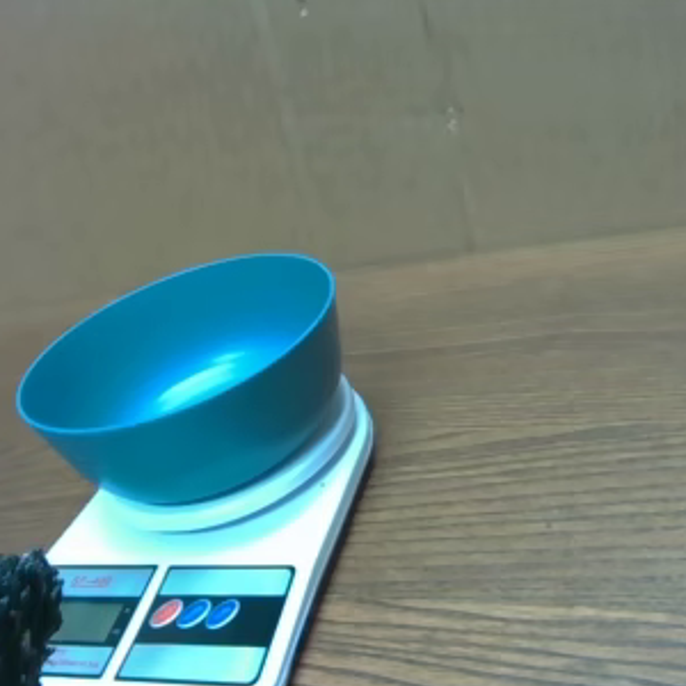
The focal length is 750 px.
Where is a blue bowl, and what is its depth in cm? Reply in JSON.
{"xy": [211, 410], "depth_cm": 32.2}
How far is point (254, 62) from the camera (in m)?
0.605
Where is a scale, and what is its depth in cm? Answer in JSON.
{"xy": [190, 577], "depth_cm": 34.3}
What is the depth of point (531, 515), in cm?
35.7
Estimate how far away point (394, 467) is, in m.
0.415
